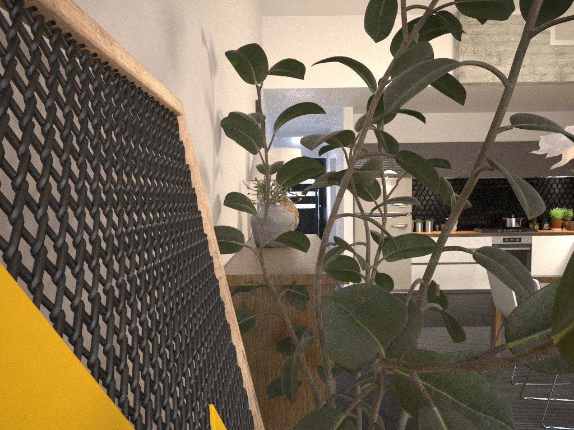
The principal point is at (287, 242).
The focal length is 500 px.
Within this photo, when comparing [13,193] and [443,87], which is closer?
[13,193]

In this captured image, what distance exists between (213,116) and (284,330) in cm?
79

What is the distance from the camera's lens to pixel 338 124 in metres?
7.76

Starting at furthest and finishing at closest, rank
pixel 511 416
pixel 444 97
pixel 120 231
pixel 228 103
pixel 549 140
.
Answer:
pixel 444 97, pixel 549 140, pixel 228 103, pixel 511 416, pixel 120 231

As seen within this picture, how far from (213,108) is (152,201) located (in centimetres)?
126

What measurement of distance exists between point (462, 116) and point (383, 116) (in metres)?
6.99

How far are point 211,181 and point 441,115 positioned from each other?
683 cm

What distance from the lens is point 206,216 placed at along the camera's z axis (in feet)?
2.82

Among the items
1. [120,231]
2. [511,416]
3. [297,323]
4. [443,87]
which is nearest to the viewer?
[120,231]

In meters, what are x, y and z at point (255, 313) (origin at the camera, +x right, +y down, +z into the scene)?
(-0.11, 0.25, 1.76)

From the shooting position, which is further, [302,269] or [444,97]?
[444,97]

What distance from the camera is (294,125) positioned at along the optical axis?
8.83m

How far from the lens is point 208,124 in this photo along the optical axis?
5.32ft

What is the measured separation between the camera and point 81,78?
0.45 m

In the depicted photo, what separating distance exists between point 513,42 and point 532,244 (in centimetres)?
302

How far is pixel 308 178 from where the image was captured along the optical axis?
70.7 inches

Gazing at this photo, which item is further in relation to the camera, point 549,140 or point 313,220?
point 313,220

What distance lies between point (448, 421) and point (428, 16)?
3.22ft

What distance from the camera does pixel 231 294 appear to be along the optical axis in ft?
5.74

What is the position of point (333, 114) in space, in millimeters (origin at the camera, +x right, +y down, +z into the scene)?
(727, -1986, 7707)

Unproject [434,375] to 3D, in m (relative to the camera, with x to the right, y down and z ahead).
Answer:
(0.21, 0.19, 0.70)

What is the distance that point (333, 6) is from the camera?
18.1 ft

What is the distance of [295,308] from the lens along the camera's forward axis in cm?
176
